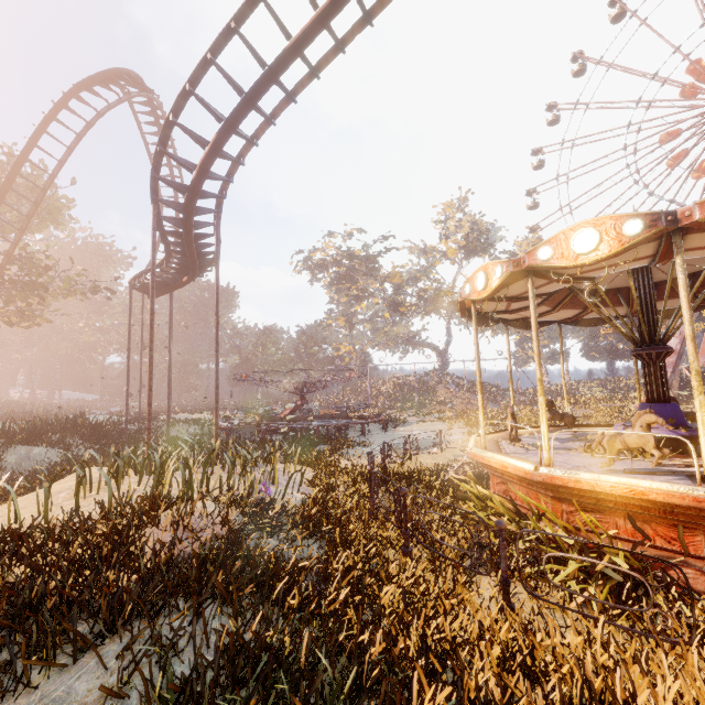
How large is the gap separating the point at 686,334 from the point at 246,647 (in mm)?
6152

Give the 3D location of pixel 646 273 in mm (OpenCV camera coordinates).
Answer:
(6392, -1715, 7676)

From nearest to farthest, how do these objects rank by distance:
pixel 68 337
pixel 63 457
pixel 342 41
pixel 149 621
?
pixel 149 621 → pixel 342 41 → pixel 63 457 → pixel 68 337

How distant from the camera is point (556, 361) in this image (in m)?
73.7

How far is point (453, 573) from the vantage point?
5.56 metres

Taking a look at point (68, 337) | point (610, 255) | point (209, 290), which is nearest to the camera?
point (610, 255)

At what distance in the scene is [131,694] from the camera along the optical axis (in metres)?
2.69

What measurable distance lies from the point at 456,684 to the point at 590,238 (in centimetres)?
570

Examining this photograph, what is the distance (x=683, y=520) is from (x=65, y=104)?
2891 centimetres

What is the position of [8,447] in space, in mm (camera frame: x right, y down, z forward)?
(-13931, 3856, 14266)

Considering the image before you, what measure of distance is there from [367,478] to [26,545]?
763 centimetres

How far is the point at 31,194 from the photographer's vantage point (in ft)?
78.6

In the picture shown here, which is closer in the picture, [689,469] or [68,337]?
[689,469]

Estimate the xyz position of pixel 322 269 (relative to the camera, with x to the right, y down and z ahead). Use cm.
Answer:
(-444, -1219, 5166)

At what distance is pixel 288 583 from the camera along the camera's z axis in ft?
15.9

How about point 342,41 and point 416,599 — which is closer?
point 416,599

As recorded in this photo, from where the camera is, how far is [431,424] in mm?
25578

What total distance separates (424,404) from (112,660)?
4778 centimetres

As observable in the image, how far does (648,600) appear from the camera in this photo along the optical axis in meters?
4.51

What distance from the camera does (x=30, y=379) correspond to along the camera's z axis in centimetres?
5897

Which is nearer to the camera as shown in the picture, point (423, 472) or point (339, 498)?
point (339, 498)

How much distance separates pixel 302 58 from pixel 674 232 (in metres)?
9.54

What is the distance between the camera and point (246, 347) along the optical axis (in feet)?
260
